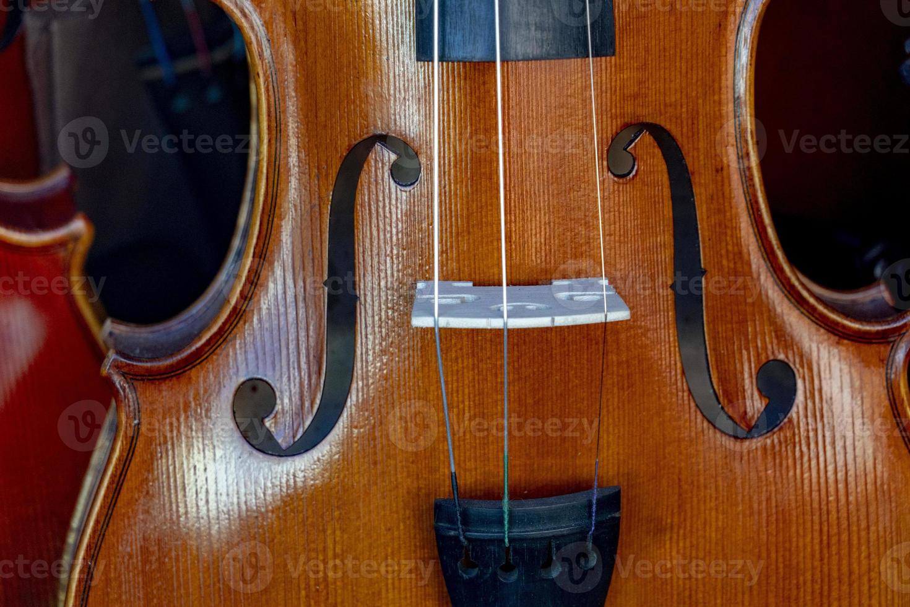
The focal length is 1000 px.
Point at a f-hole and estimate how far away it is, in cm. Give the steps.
Pixel: (337, 310)
Endpoints: (277, 454), (389, 135)
Size in the image = √((389 - 277)² + (454 - 135)²) = 338 px
Real size ≈ 7.0 cm
Distance from the camera = focal length · real size / size in the image = 1000 · 7.0 / 338 = 20.7 cm
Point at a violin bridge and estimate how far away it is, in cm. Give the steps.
Pixel: (520, 304)
Endpoints: (412, 310), (625, 304)
Size in the image = √((625 - 412)² + (310 - 304)²) = 213 px
Real size ≈ 4.1 cm
Distance from the camera = focal length · real size / size in the image = 1000 · 4.1 / 213 = 19.2 cm
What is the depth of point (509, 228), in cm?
20.9
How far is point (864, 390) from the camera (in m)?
0.216
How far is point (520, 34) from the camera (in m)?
0.206
